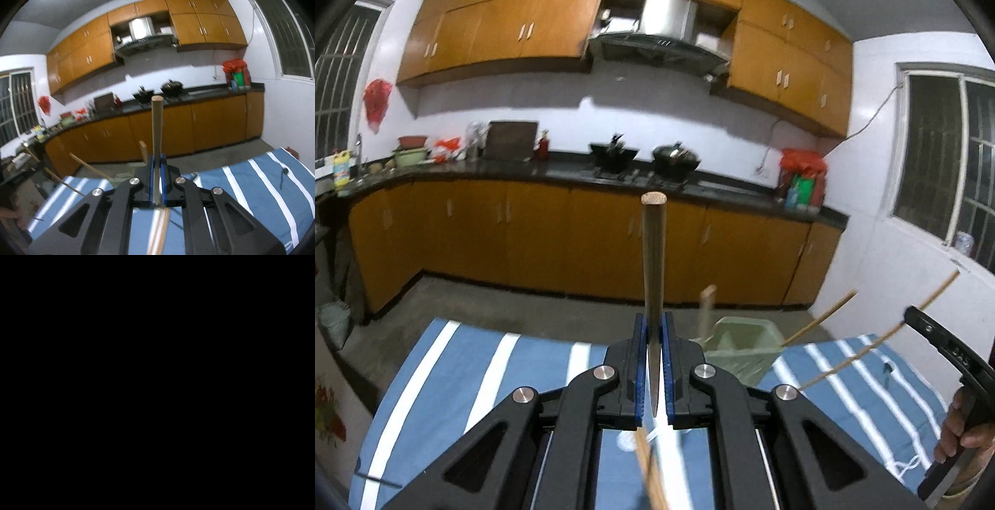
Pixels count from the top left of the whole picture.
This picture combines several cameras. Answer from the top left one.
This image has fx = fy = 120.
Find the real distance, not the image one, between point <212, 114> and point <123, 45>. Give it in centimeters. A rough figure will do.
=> Around 147 cm.
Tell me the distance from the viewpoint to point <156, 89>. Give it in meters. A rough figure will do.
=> The camera is 1.91 m from point <156, 89>.
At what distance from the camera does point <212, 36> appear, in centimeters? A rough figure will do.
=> Estimated at 120 cm.
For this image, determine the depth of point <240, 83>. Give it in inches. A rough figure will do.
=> It's 59 in away.
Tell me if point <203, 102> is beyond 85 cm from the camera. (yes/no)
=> yes
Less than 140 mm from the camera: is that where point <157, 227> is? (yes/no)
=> no
